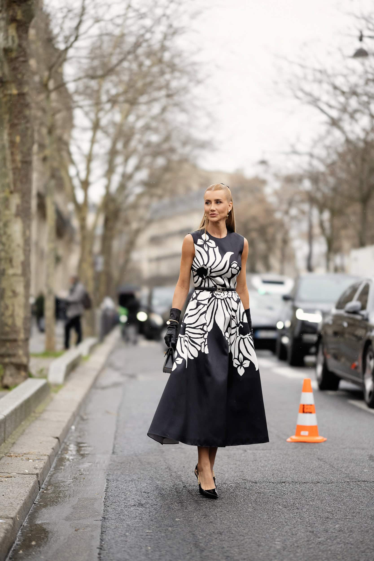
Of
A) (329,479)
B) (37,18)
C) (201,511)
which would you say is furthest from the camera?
(37,18)

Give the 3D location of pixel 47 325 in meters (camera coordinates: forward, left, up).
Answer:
(17.61, 2.85, -0.92)

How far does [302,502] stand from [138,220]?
39.0 meters

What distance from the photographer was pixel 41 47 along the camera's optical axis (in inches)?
579

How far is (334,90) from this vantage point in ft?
74.1

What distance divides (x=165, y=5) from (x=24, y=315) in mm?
6353

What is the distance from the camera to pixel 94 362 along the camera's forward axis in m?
16.9

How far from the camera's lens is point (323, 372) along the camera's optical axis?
1212 cm

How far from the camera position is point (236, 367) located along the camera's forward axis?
5.38 metres

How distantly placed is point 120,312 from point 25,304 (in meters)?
21.6

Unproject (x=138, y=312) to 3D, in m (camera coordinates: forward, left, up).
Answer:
(27.55, 1.55, -1.04)

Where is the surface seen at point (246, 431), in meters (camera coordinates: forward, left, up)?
(5.32, -0.37, -0.93)

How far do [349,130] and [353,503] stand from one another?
21.4 m

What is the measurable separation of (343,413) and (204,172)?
104 ft

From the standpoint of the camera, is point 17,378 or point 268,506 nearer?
point 268,506

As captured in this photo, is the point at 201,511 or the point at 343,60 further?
the point at 343,60

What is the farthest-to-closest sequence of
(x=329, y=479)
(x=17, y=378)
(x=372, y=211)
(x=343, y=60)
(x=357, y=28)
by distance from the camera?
(x=372, y=211), (x=343, y=60), (x=357, y=28), (x=17, y=378), (x=329, y=479)

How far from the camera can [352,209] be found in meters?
41.4

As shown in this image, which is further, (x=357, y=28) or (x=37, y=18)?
(x=357, y=28)

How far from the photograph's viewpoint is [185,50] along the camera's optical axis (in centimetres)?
1770

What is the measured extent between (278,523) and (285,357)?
44.1 feet

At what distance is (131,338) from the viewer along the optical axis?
2692 cm

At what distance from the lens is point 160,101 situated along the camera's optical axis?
77.6 ft
